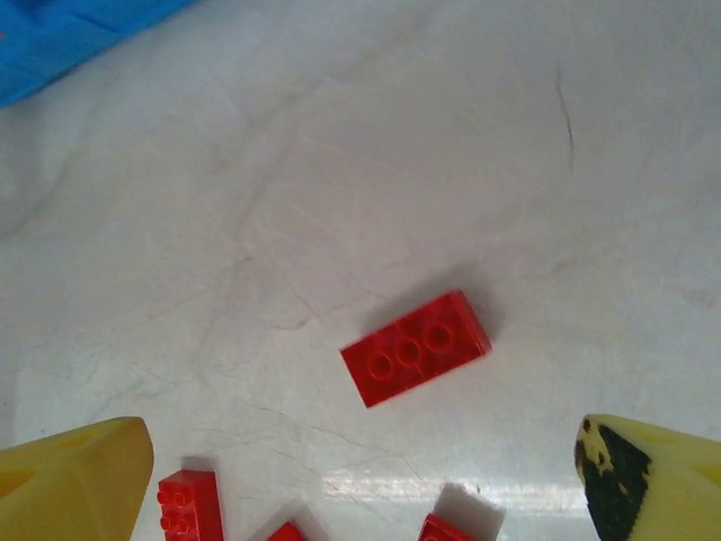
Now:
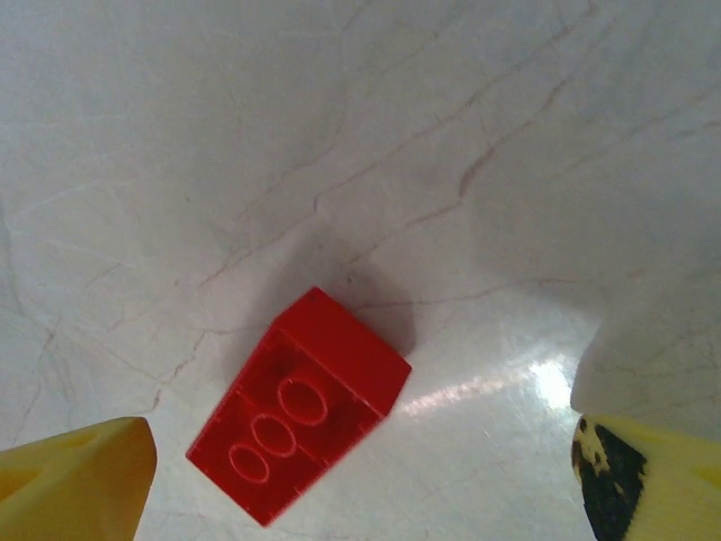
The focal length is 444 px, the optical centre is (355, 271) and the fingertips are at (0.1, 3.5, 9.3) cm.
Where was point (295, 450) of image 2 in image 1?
[415, 364]
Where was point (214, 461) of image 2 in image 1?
[357, 359]
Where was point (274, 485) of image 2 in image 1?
[389, 383]
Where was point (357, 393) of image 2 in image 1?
[474, 337]
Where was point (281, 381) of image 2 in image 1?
[430, 322]
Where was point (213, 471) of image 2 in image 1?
[353, 365]
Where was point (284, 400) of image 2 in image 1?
[428, 332]
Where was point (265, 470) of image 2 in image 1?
[388, 372]
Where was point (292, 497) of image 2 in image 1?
[397, 392]
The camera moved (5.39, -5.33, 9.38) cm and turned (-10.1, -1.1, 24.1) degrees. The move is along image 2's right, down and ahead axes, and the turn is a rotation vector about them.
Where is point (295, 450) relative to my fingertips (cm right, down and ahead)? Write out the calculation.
Match in image 1: (415, 364)
Lens distortion: small
Without the rotation = (415, 364) rotated by (10.1, 1.1, -24.1) degrees = (439, 253)
Disparity in y = 253 − 450 = -197 px
Pixels from centre = 253 − 271 = -18 px
Depth = (focal length × move down − pixels from centre × move ahead) / disparity = (444 × (-5.33) − (-18) × 9.38) / (-197) = (-2366.52 − (-168.84)) / (-197) = -2197.68 / (-197) = 11.2 cm
Right of the camera = (x − centre x) × depth / focal length = (295 − 355) × 11.2 / 444 = -1.5 cm
Down from the camera = (y − centre y) × depth / focal length = (450 − 271) × 11.2 / 444 = 4.5 cm
Offset = (right, down, depth) − fingertips = (-1.5, 4.5, 11.2) − (0.1, 3.5, 9.3) = (-1.6, 1.0, 1.9) cm
Between the fingers? maybe
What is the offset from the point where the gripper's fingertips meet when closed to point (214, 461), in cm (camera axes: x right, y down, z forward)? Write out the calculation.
Match in image 1: (357, 359)
Lens distortion: small
Without the rotation = (357, 359) rotated by (10.1, 1.1, -24.1) degrees = (384, 272)
Disparity in y = 272 − 461 = -189 px
Pixels from centre = 272 − 271 = 1 px
Depth = (focal length × move down − pixels from centre × move ahead) / disparity = (444 × (-5.33) − 1 × 9.38) / (-189) = (-2366.52 − 9.38) / (-189) = -2375.9 / (-189) = 12.6 cm
Right of the camera = (x − centre x) × depth / focal length = (214 − 355) × 12.6 / 444 = -4.0 cm
Down from the camera = (y − centre y) × depth / focal length = (461 − 271) × 12.6 / 444 = 5.4 cm
Offset = (right, down, depth) − fingertips = (-4.0, 5.4, 12.6) − (0.1, 3.5, 9.3) = (-4.1, 1.9, 3.3) cm
Between the fingers? no
